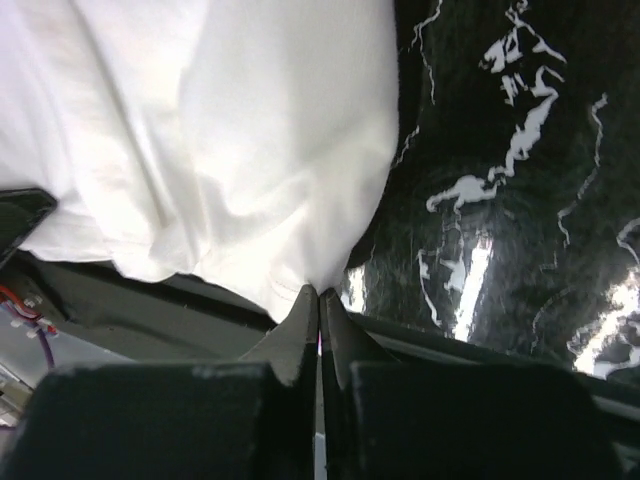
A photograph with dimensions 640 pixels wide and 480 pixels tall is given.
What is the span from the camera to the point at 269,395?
0.039m

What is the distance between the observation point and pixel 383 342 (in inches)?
7.88

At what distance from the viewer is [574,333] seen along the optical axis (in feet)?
0.479

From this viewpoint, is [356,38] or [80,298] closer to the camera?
[356,38]

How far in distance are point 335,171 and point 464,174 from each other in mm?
41

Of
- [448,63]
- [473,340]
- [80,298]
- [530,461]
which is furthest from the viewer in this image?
[80,298]

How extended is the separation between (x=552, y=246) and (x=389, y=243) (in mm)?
55

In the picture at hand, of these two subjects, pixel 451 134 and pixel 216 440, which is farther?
pixel 451 134

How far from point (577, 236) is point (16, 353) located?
2.402 ft

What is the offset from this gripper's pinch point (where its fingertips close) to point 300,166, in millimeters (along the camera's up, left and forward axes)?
(46, 6, -16)

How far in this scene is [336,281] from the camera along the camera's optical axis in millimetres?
148

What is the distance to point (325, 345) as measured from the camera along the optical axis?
0.298ft

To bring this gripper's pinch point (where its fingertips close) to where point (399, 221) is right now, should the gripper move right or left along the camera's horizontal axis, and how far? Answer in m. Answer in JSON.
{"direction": "right", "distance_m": 0.029}

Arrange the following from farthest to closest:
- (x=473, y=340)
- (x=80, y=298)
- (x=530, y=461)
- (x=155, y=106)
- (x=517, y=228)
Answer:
(x=80, y=298), (x=473, y=340), (x=155, y=106), (x=517, y=228), (x=530, y=461)

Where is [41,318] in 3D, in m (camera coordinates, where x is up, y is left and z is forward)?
(-0.075, 0.284, 0.390)

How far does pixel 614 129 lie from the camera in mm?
97

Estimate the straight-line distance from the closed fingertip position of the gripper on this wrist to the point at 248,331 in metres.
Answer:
0.110

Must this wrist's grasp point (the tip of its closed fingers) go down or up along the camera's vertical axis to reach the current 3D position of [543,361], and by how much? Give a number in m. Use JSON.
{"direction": "down", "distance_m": 0.030}

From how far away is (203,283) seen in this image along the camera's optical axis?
23.5 cm

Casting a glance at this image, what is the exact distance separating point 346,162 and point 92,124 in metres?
0.111

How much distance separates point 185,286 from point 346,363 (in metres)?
0.192

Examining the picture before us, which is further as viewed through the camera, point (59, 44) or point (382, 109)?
point (59, 44)

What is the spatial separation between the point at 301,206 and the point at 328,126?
3.1cm

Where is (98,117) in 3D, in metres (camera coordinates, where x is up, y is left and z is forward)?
(0.052, 0.092, 0.158)

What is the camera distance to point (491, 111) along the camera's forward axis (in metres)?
0.106

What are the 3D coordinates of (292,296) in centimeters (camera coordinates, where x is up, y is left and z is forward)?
(-2.0, 1.2, 15.4)

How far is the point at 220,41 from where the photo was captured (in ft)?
0.389
